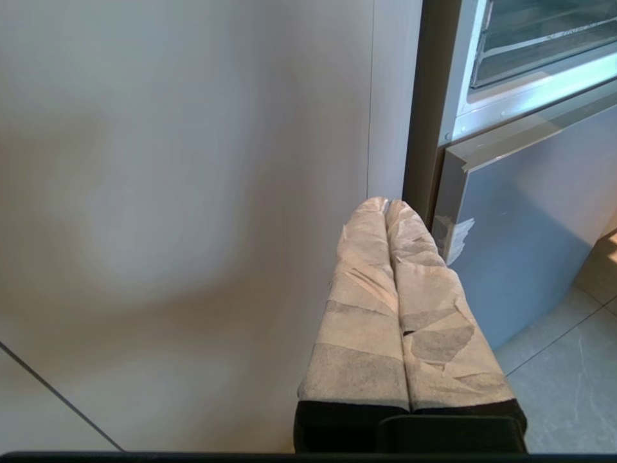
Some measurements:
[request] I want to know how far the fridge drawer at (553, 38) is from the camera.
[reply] 64.1 centimeters
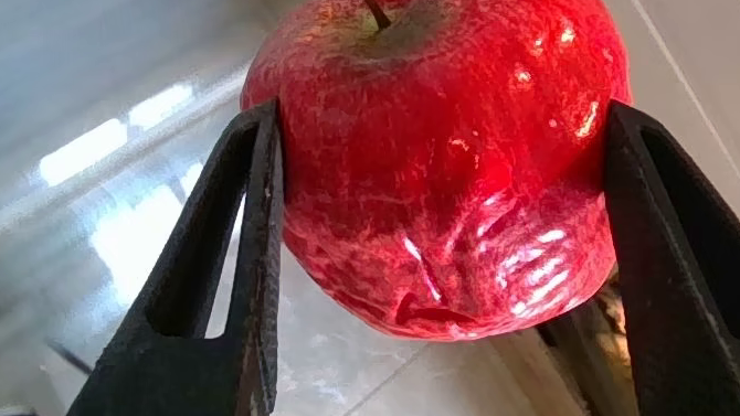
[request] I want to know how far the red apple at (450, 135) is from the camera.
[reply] 10.7 centimeters
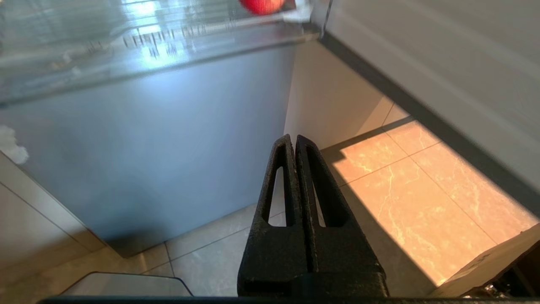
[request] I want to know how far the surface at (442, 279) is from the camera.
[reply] 100.8 centimeters
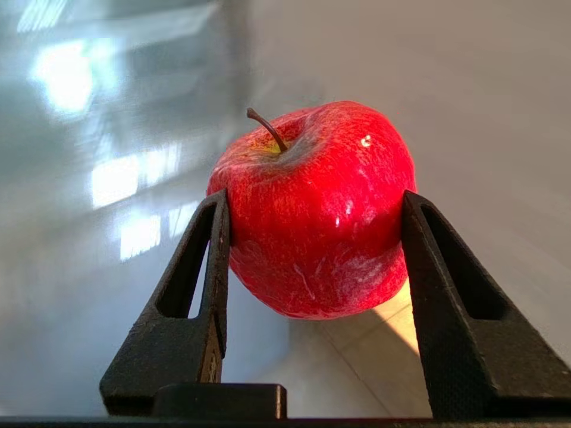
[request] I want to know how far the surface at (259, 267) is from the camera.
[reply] 11.3 centimeters
